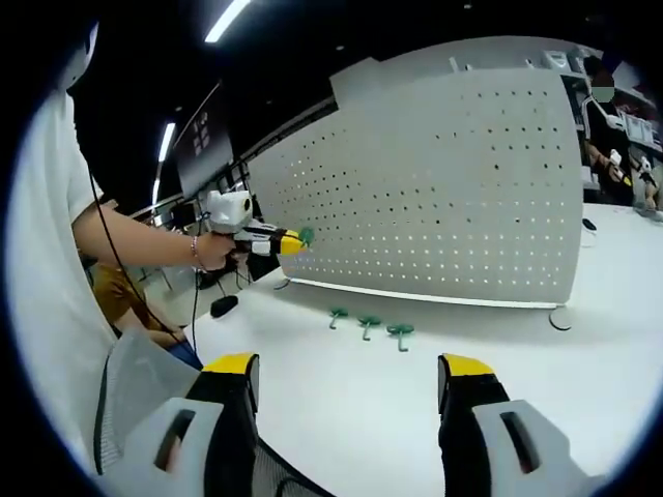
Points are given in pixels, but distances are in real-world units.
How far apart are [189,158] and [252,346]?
0.94 m

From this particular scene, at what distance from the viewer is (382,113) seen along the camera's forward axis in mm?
288

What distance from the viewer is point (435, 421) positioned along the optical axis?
0.572ft

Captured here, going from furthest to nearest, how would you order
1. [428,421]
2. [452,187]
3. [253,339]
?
1. [253,339]
2. [452,187]
3. [428,421]

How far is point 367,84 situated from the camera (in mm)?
2229

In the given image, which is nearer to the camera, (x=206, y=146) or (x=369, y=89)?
(x=206, y=146)

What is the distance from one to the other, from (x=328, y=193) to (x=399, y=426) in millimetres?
405

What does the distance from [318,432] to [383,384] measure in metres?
0.11

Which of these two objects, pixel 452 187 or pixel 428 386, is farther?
pixel 452 187

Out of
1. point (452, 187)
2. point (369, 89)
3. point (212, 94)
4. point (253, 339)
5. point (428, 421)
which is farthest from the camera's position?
point (369, 89)

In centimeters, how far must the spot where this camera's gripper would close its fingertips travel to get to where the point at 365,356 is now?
20.6

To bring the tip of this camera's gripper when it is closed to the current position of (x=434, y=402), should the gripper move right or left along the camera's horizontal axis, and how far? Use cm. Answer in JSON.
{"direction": "right", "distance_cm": 9.5}

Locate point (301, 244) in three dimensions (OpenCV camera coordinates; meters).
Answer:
(-0.074, -0.018, 0.381)

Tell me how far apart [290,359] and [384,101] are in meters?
0.45

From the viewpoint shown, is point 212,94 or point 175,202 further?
point 175,202

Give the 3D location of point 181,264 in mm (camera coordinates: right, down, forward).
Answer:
(-295, 18, 318)

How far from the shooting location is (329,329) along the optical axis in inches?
15.42

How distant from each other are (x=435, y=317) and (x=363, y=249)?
191 mm

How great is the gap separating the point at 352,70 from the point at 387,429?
336.2 cm

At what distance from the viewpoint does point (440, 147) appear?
0.27m

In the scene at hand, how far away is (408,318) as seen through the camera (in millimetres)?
362

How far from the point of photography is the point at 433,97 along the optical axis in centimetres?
23.3

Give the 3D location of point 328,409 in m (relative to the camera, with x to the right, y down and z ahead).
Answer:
(-0.020, 0.198, 0.230)

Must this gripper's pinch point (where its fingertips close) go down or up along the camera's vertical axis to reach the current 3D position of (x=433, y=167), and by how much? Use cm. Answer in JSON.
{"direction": "up", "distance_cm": 18.5}

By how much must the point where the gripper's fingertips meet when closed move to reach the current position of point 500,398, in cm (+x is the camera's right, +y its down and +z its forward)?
(4.4, -0.5, -7.8)

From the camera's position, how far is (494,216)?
0.855 feet

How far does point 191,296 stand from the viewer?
9.655ft
